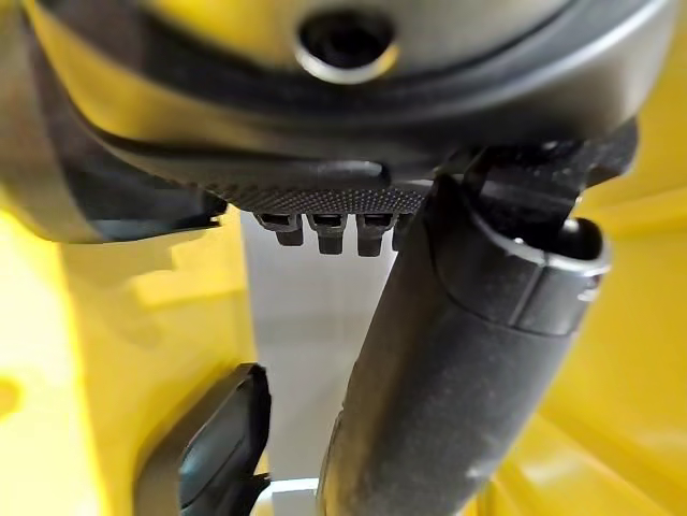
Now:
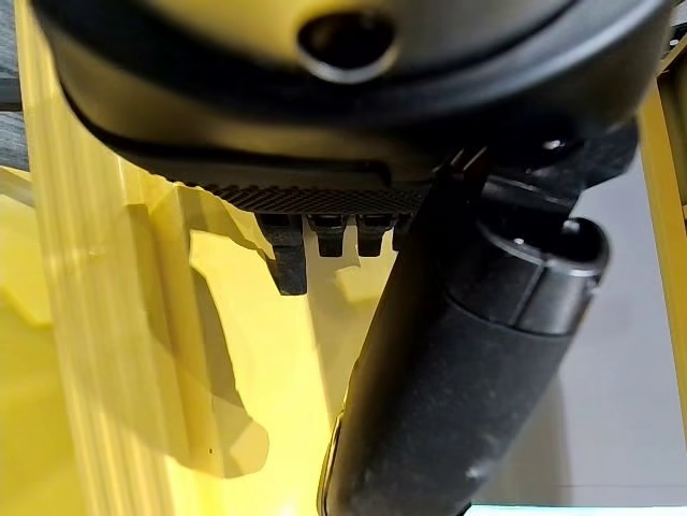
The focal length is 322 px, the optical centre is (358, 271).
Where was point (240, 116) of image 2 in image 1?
on the gripper
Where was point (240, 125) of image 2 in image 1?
on the gripper
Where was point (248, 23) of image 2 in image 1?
on the gripper
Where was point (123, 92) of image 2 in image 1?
on the gripper
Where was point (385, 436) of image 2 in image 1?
on the gripper
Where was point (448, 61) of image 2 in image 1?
on the gripper
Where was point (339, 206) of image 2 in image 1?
on the gripper
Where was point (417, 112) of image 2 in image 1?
on the gripper
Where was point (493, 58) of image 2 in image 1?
on the gripper
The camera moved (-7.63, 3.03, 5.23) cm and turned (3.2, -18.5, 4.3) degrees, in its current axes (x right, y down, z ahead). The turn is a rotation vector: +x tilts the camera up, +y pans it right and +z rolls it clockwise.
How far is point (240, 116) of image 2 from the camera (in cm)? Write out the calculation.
In image 1: it moves with the camera, so can't triangulate
Estimated depth ≈ 4.7 cm
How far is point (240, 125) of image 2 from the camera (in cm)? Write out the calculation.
In image 1: it moves with the camera, so can't triangulate
Estimated depth ≈ 4.8 cm
